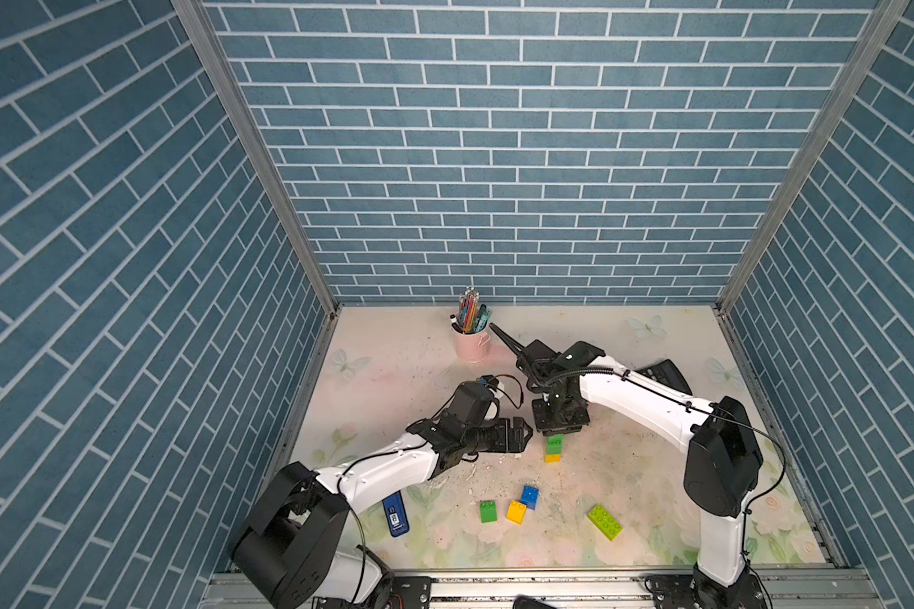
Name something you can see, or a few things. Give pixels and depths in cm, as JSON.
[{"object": "long lime lego brick", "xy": [611, 529], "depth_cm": 81.7}, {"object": "small blue lego", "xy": [530, 496], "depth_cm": 83.8}, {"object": "pink pen cup", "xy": [472, 347], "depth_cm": 105.5}, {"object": "black remote on rail", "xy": [524, 607], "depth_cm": 71.5}, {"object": "small green lego", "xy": [489, 509], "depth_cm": 83.8}, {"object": "yellow lego", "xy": [516, 513], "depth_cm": 83.8}]
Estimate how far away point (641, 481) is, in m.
0.901
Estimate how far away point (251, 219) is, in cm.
89.8
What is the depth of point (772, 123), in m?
0.876
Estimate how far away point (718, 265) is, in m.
1.175
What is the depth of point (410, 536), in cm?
82.6
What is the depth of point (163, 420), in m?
0.664
